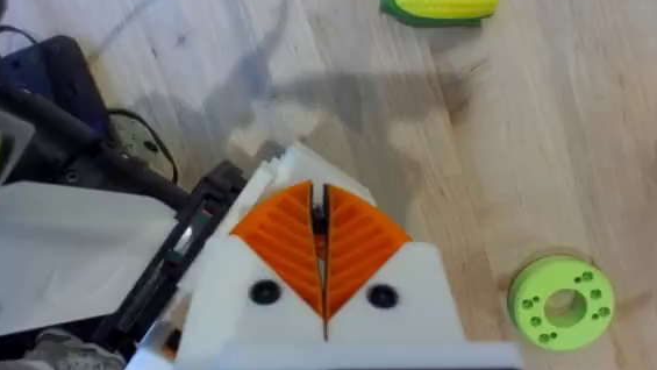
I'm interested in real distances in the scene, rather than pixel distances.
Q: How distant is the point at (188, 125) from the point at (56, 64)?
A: It's about 118 millimeters.
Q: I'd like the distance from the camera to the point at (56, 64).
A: The camera is 352 millimeters from the point at (56, 64).
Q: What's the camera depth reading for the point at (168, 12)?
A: Looks like 358 millimeters.
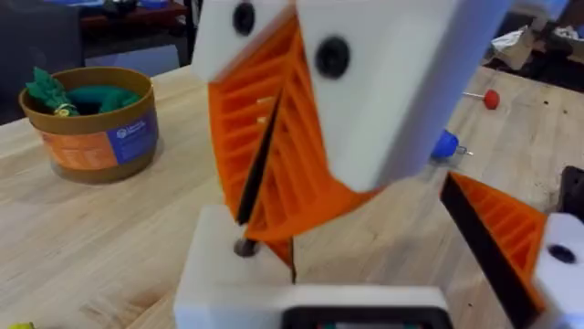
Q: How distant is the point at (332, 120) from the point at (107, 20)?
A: It's about 1482 millimeters.
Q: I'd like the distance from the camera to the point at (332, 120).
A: The camera is 98 millimeters from the point at (332, 120).
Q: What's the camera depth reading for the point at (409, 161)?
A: Looks like 88 millimeters.
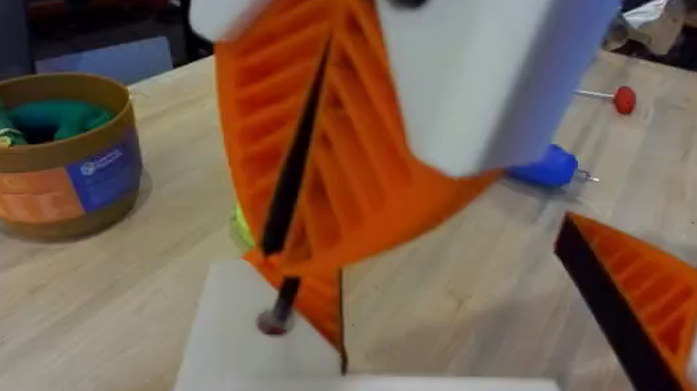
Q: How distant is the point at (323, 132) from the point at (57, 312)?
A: It's about 319 millimeters.
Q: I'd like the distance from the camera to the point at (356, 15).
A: The camera is 112 millimeters from the point at (356, 15).
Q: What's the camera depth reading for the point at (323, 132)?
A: Looks like 123 millimeters.
